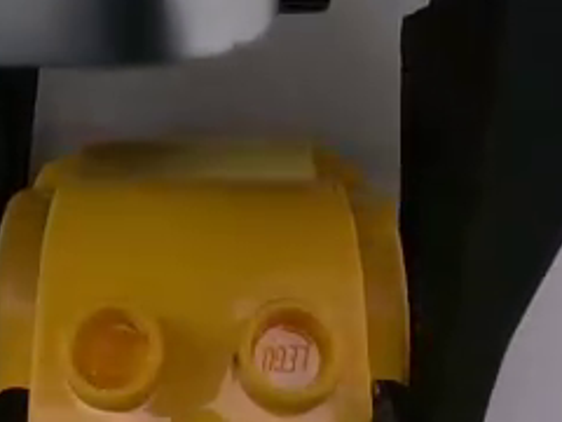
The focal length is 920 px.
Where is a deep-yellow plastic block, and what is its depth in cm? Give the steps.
Position in the image: (202, 305)
Edge pixels: (31, 398), (368, 398)
Size in the image = 368 − 31 = 337 px
Actual size ≈ 3.1 cm
Distance from the camera = focal length × actual size / size in the image = 920 × 3.1 / 337 = 8.5 cm
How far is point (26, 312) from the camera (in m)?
0.096
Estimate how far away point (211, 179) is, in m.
0.099
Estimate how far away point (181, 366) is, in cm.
8.5
